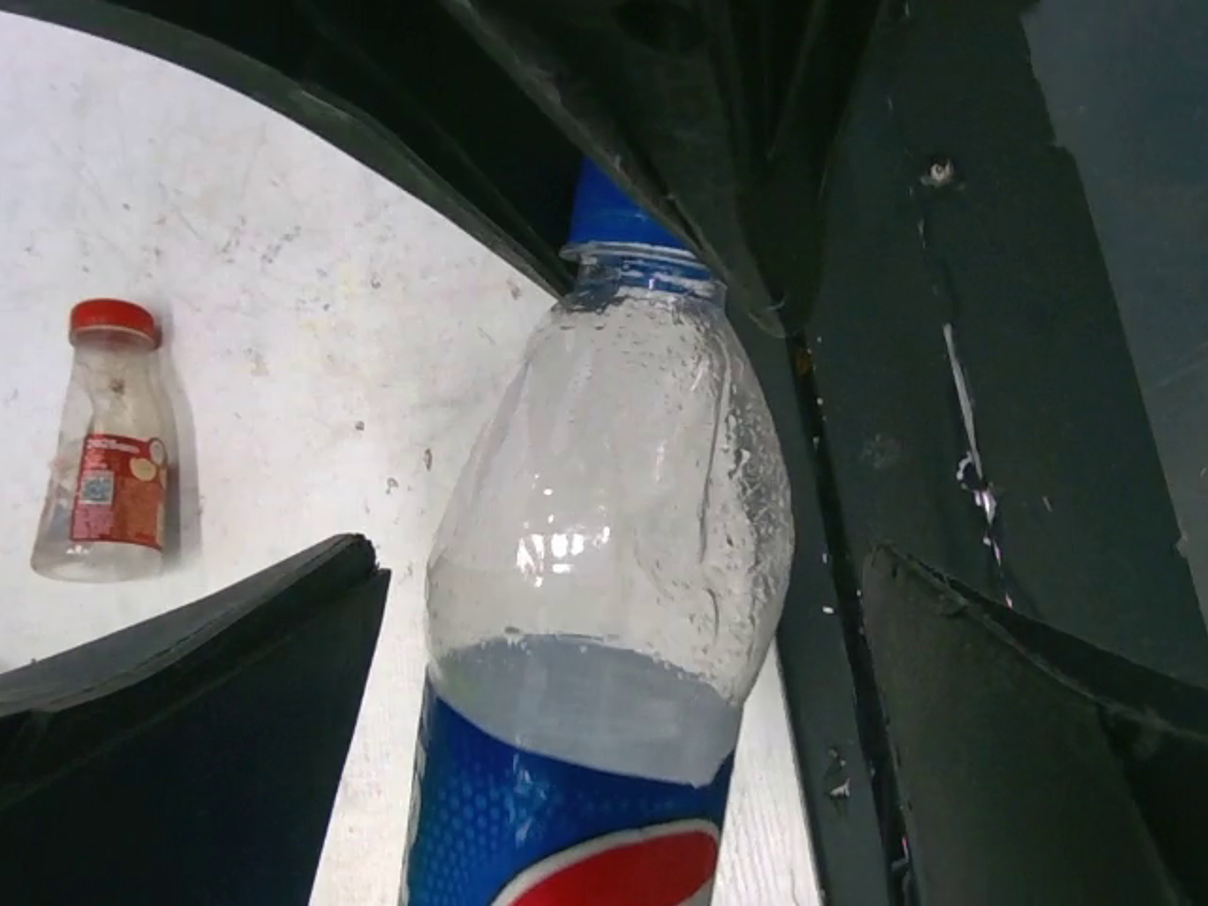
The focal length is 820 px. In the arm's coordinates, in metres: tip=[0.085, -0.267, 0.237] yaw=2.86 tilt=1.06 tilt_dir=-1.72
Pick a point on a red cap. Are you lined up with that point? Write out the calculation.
Red cap: at (97, 312)
Spot straight below the gripper: (616, 555)
Gap right in the picture ~ -0.346 m
Gap up in the picture ~ 0.138 m
Picture right, in the arm's axes = (cos(yaw), sin(yaw)) = (cos(2.86), sin(2.86)) = (-0.961, 0.278)
Picture up, in the arm's axes = (-sin(yaw), cos(yaw)) = (-0.278, -0.961)
Move = gap right * picture right + gap up * picture up = -0.346 * (-0.961, 0.278) + 0.138 * (-0.278, -0.961) = (0.294, -0.229) m
Target = tip + move = (0.085, -0.267) + (0.294, -0.229) = (0.379, -0.496) m
Distance to move = sqrt(0.294**2 + (-0.229)**2) = 0.373 m
Lined up (within 0.02 m)? 0.373 >= 0.02, so no
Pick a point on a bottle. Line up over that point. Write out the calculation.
Bottle: at (612, 548)
Spot straight below the gripper: (616, 555)
Gap right in the picture ~ 0.008 m
Gap up in the picture ~ -0.001 m
Picture right, in the arm's axes = (cos(yaw), sin(yaw)) = (cos(2.86), sin(2.86)) = (-0.961, 0.278)
Picture up, in the arm's axes = (-sin(yaw), cos(yaw)) = (-0.278, -0.961)
Move = gap right * picture right + gap up * picture up = 0.008 * (-0.961, 0.278) + (-0.001) * (-0.278, -0.961) = (-0.007, 0.003) m
Target = tip + move = (0.085, -0.267) + (-0.007, 0.003) = (0.078, -0.264) m
Distance to move = sqrt((-0.007)**2 + 0.003**2) = 0.008 m
Already lined up (within 0.02 m)? 0.008 < 0.02, so yes
